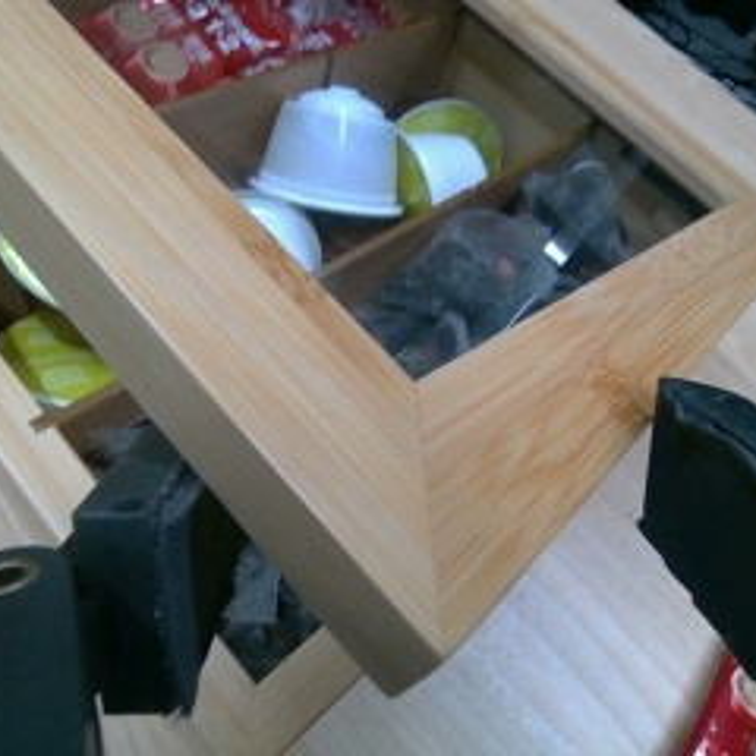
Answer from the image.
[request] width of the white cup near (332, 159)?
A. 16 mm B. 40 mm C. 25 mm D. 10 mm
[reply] B.
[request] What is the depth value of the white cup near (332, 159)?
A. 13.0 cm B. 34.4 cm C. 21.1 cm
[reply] C.
